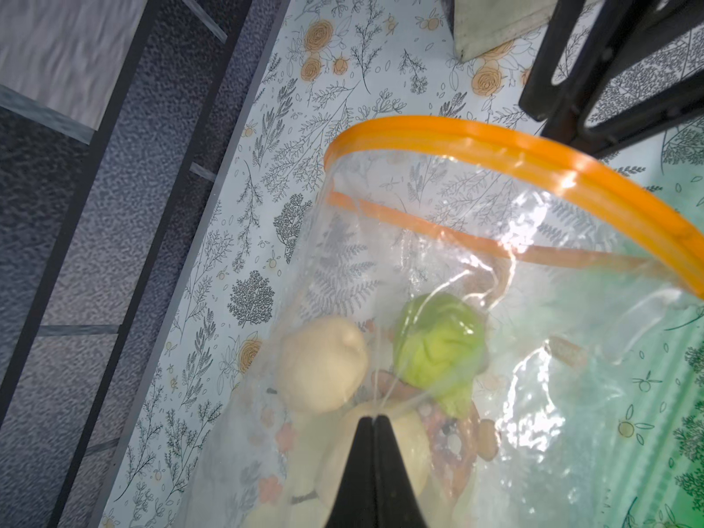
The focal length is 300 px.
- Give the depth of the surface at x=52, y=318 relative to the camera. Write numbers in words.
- three hundred nineteen millimetres
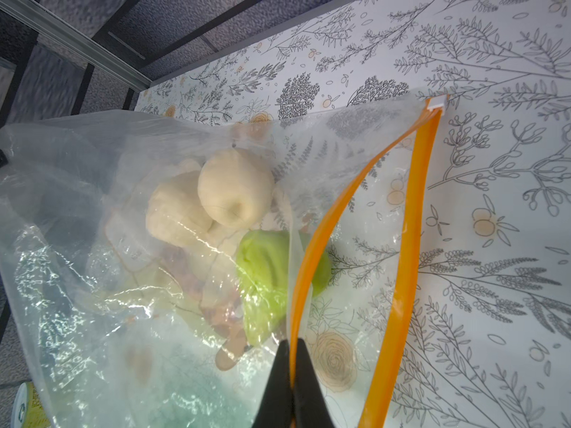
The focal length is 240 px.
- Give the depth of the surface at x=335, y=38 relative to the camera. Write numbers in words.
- two hundred sixty-nine millimetres
